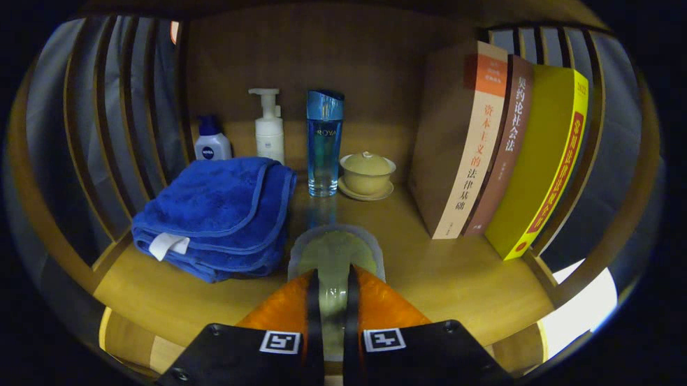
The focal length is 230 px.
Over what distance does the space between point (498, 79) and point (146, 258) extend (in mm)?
466

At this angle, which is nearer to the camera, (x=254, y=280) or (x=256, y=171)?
(x=254, y=280)

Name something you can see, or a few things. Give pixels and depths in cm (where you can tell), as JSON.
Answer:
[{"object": "folded blue towel", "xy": [219, 213], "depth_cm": 20.3}, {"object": "white pump bottle", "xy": [270, 128], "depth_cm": 33.0}, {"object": "saucer", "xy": [367, 197], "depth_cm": 35.0}, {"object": "blue cap", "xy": [208, 124], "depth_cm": 31.5}, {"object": "tall blue glass bottle", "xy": [323, 144]}, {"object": "wooden countertop", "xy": [435, 273], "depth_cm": 22.9}]

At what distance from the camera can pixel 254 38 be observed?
0.876ft

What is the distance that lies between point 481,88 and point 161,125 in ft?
1.437

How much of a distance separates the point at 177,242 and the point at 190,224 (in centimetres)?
2.7

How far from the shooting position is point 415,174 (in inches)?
14.90

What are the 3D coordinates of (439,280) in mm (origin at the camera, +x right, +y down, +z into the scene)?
(107, 112, 219)

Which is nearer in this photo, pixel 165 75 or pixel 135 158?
pixel 135 158

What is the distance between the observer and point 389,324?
7.9 centimetres

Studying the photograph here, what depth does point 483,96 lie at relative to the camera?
0.179 meters

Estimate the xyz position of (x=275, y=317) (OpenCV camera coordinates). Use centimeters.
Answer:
(-2.9, 6.5, 8.5)

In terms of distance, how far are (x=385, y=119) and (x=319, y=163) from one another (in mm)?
142

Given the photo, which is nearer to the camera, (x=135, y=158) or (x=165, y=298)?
(x=165, y=298)

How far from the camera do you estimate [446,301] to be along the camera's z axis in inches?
7.58

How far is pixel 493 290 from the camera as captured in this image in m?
0.196

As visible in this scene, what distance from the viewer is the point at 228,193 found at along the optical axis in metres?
0.216

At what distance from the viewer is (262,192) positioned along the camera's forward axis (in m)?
0.236
